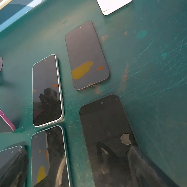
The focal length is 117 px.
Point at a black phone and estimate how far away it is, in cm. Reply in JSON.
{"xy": [106, 135], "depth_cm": 16.9}
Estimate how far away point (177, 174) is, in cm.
13.0
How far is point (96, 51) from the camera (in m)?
0.232
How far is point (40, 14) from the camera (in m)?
0.395
